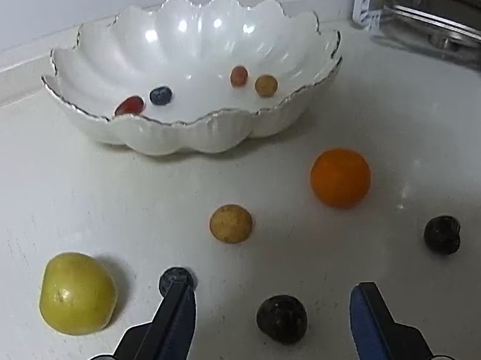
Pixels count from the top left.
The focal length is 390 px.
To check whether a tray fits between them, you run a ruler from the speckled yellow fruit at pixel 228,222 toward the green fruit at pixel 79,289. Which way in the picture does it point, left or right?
Left.
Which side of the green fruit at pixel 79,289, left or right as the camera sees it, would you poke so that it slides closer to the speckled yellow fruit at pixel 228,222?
Left.
